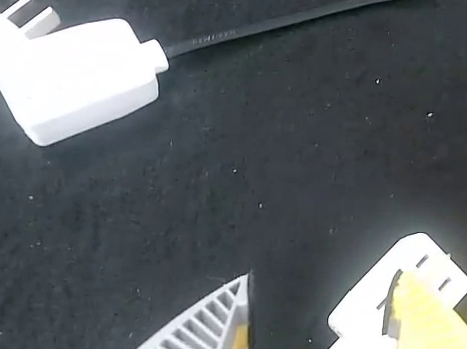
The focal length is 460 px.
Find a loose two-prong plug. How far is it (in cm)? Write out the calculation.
Pixel: (77, 75)
Opposite edges: (73, 136), (80, 25)
Size in pixels = sqrt((80 - 73)**2 + (136 - 25)**2) = 111 px
Real size ~ 4.1 cm
Distance = focal length * real size / size in pixels = 460 * 4.1 / 111 = 17.0 cm
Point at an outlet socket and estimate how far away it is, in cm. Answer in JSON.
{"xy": [368, 295], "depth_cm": 16.7}
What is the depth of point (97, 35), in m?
0.17
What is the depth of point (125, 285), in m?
0.17
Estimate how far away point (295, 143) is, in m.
0.20
